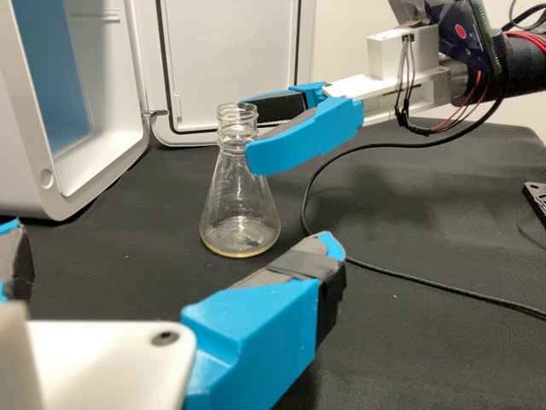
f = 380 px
What's the camera depth reading for pixel 42,61?
about 0.483 meters
Give an estimate of the distance between pixel 145,200 and the flask at pixel 240,196.
about 0.175 meters
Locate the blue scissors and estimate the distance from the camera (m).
no blue scissors in view
